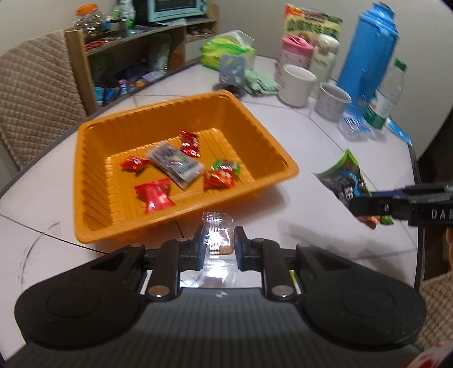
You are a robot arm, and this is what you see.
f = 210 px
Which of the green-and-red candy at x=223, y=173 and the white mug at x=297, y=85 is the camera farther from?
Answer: the white mug
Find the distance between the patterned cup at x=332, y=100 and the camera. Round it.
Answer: around 42 centimetres
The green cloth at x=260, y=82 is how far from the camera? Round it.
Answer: around 48 centimetres
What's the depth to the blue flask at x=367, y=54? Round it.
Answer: around 36 centimetres
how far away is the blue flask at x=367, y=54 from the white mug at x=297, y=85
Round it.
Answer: around 22 centimetres
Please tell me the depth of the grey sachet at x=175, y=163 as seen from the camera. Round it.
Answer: around 30 centimetres
